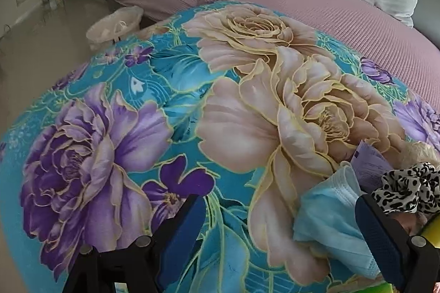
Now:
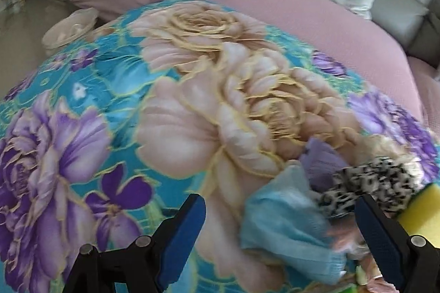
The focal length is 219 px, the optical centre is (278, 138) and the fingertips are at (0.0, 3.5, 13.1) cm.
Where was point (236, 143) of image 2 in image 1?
[293, 143]
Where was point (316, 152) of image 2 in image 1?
[365, 155]
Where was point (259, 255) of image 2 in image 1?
[309, 247]
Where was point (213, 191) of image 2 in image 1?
[270, 186]
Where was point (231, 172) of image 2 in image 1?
[287, 170]
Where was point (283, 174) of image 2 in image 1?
[337, 173]
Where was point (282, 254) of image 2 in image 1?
[332, 246]
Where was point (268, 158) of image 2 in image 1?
[322, 158]
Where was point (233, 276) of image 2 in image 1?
[283, 266]
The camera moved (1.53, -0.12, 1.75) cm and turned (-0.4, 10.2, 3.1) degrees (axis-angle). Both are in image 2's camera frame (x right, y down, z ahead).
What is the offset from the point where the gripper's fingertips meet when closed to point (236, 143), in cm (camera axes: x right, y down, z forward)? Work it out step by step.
Match in image 1: (293, 143)
Lens distortion: small
With the camera's turn undone = (293, 143) rotated by (0.4, -10.2, -3.1) degrees = (254, 142)
Shift in x = 254 - 236 = 18 px
Pixels from centre = 254 - 278 = -24 px
Depth = (focal length × move right - pixels from centre × move ahead) / shift = (219 × 1.53 - (-24) × 1.75) / 18 = (335.07 - (-42)) / 18 = 377.07 / 18 = 20.9 cm
Right of the camera = (x - centre x) × depth / focal length = (236 - 278) × 20.9 / 219 = -4.0 cm
Down from the camera = (y - centre y) × depth / focal length = (143 - 138) × 20.9 / 219 = 0.5 cm
From the fingertips = (right, down, depth) - fingertips = (-4.0, 0.5, 20.9) - (0.0, 3.5, 13.1) = (-4.0, -3.0, 7.8) cm
Between the fingers? no
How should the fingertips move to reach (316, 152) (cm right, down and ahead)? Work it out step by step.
Match in image 1: (365, 155)
Lens distortion: small
With the camera's turn undone = (365, 155) rotated by (0.4, -10.2, -3.1) degrees = (323, 149)
Shift in x = 323 - 316 = 7 px, too small to triangulate
Depth by eye ≈ 21.2 cm
Right of the camera = (x - centre x) × depth / focal length = (316 - 278) × 21.2 / 219 = 3.7 cm
Down from the camera = (y - centre y) × depth / focal length = (152 - 138) × 21.2 / 219 = 1.4 cm
From the fingertips = (right, down, depth) - fingertips = (3.7, 1.4, 21.2) - (0.0, 3.5, 13.1) = (3.7, -2.1, 8.1) cm
Between the fingers? no
